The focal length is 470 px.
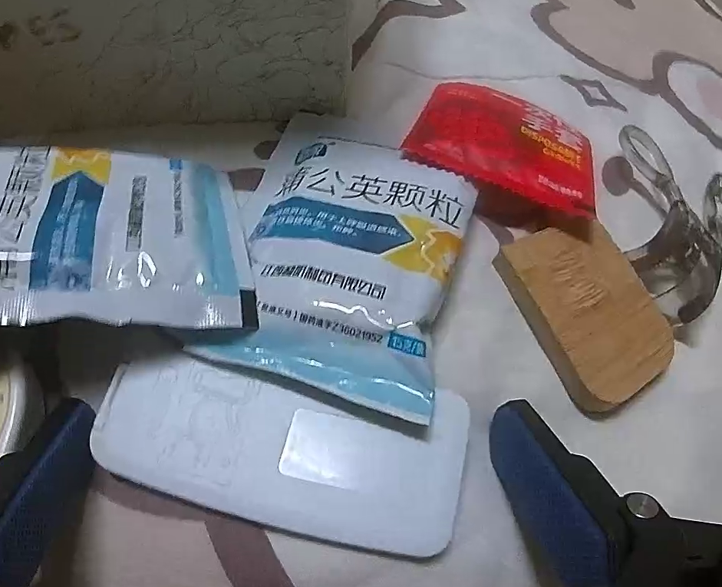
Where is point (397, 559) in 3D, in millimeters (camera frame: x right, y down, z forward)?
(9, 57, 91)

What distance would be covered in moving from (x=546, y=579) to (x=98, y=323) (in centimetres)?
13.0

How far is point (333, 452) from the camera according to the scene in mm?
102

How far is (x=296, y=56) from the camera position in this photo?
138 millimetres

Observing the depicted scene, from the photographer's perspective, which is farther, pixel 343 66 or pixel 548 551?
pixel 343 66

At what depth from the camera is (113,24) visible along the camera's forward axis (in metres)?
0.117

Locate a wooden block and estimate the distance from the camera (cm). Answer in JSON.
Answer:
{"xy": [585, 318], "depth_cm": 12.0}

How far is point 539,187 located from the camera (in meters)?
0.135

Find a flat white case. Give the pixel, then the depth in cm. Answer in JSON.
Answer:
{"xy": [331, 479], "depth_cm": 9.9}

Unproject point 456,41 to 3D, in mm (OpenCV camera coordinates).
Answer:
(48, -117, 197)

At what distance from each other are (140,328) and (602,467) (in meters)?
0.123

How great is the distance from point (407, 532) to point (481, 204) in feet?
0.309

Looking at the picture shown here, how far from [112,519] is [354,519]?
2.14 inches

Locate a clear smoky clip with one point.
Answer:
(677, 219)

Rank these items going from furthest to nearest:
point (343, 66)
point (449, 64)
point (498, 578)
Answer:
point (449, 64), point (343, 66), point (498, 578)

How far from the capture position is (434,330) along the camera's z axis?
0.120 meters

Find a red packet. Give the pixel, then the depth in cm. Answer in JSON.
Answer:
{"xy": [508, 157], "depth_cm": 14.0}

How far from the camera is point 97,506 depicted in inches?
3.49

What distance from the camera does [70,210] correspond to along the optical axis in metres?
0.102

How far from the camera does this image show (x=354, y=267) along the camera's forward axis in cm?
11.2

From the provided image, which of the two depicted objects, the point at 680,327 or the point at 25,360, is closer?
the point at 25,360
